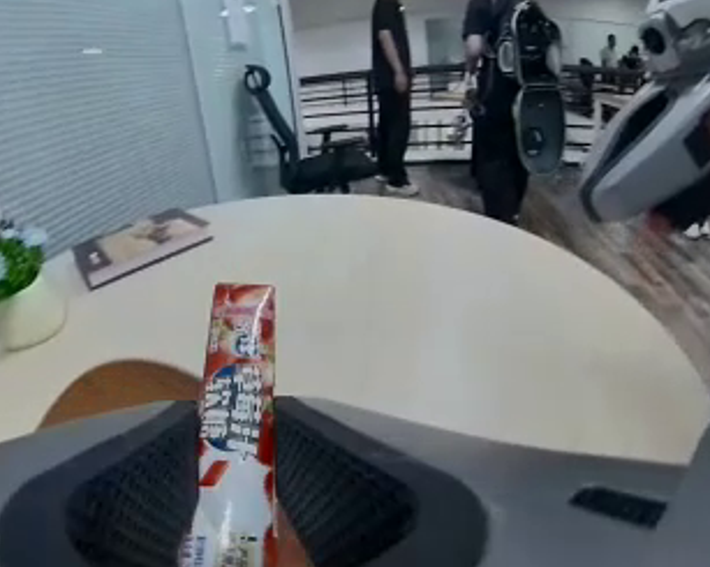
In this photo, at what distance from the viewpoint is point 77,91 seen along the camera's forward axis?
63.0 centimetres

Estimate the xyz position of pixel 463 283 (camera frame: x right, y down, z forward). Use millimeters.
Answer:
(138, 1, 463)

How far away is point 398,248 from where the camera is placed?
0.544 m

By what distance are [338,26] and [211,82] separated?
2.672 metres

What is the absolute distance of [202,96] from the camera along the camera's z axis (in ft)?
4.297

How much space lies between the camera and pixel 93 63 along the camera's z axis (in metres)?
0.666

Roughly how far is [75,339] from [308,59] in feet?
13.122

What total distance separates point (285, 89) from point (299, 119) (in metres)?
0.388

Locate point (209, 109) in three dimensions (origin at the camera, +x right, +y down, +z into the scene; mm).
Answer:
(-637, -811, 1386)

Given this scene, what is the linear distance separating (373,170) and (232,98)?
91.6 centimetres

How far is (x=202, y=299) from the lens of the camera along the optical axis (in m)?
0.426

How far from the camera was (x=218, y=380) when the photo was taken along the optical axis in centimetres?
12.2

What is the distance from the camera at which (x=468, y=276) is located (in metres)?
0.475

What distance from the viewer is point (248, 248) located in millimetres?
547

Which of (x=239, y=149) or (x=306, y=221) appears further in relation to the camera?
(x=239, y=149)

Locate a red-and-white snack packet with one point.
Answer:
(232, 440)

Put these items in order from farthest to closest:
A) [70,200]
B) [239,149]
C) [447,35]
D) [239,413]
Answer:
[447,35] → [239,149] → [70,200] → [239,413]

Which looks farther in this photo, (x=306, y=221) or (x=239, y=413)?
(x=306, y=221)
